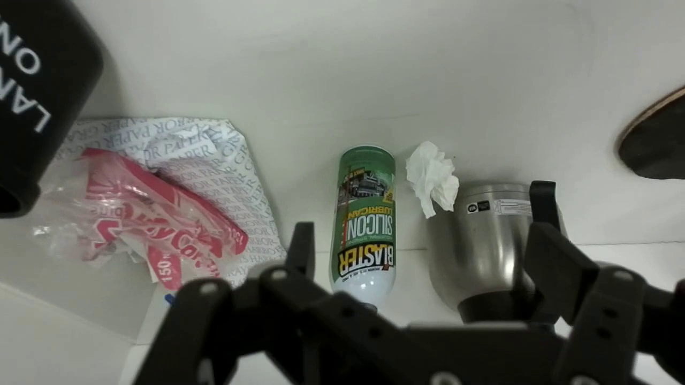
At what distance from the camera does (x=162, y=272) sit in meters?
0.45

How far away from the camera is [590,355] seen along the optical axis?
0.249ft

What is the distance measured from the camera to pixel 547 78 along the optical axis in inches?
13.83

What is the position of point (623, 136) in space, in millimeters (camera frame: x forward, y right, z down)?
(401, 283, -59)

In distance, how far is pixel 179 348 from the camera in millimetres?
86

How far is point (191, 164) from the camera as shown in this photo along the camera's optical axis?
1.357 feet

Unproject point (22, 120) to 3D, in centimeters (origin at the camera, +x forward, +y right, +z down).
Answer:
(25.2, -20.7, -4.7)

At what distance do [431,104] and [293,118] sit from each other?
142 millimetres

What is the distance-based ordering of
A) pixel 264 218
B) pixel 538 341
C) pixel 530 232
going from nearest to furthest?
pixel 538 341
pixel 530 232
pixel 264 218

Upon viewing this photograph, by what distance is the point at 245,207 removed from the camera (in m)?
0.48

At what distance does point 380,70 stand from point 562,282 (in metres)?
0.27

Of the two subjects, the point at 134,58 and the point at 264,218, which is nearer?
the point at 134,58

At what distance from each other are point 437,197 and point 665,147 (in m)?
0.23

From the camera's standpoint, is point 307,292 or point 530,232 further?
point 530,232

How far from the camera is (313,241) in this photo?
144 mm

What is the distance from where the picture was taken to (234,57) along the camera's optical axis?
35.6 cm

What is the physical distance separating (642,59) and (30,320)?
2.258ft

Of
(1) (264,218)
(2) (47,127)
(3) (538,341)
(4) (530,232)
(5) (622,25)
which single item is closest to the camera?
(3) (538,341)

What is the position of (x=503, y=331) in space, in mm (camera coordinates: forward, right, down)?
(95, 38, 33)

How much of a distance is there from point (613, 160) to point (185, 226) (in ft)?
1.55

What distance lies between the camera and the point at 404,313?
23.60 inches

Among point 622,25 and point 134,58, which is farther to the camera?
point 134,58

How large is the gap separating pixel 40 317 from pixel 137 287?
14.9 centimetres
